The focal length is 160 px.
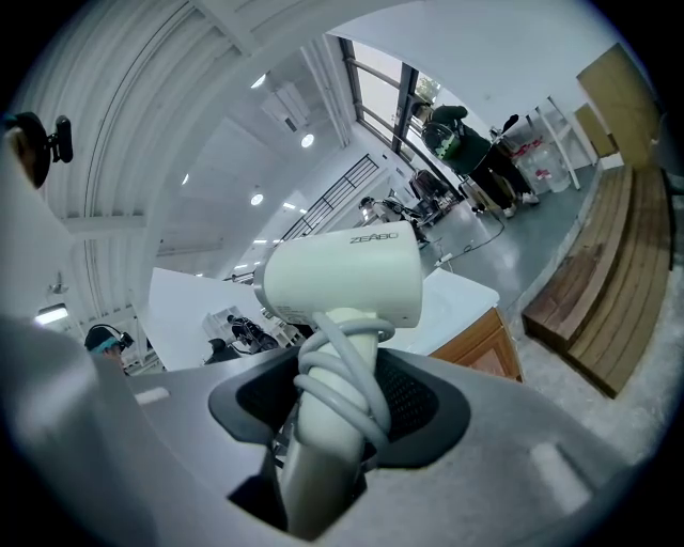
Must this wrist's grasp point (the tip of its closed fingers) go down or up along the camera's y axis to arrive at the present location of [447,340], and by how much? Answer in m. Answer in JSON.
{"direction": "down", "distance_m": 0.135}

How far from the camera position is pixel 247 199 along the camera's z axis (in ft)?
18.82

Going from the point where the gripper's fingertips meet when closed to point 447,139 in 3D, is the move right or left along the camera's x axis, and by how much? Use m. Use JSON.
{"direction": "right", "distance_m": 1.025}

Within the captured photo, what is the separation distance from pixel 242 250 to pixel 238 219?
7.124ft

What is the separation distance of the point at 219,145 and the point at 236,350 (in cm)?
542.8

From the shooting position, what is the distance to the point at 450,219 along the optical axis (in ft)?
10.05

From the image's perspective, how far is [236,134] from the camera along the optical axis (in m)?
3.43

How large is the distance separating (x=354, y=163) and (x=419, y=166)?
2.83 metres

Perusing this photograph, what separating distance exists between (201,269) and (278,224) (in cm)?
468.3

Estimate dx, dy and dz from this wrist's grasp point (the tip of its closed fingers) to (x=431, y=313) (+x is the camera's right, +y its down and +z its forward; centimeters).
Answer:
(32.5, 9.9, 39.5)

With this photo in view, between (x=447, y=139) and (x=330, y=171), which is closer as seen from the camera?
(x=447, y=139)

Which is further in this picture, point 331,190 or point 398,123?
point 331,190

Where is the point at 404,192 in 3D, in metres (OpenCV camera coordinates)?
(2.595, -3.041, 5.781)

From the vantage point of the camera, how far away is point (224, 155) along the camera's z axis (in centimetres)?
376.0

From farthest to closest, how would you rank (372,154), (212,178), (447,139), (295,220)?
(295,220) > (372,154) > (212,178) > (447,139)

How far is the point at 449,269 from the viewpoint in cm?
155.9

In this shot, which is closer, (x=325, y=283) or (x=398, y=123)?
(x=325, y=283)

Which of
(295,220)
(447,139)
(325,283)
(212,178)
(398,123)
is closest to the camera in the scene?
(325,283)

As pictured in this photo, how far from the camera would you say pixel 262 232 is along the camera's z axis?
297.89 inches

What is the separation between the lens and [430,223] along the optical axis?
4138mm

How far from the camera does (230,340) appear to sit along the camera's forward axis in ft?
9.55

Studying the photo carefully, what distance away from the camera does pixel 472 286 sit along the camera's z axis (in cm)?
42.4

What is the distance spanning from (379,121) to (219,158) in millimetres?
4945

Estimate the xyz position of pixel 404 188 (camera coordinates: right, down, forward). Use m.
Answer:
(2.504, -3.099, 5.541)

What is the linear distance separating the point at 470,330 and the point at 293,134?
263.84 inches

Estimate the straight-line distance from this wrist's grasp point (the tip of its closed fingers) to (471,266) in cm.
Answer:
171.3

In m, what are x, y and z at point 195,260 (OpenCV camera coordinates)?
(-6.699, -0.439, 6.050)
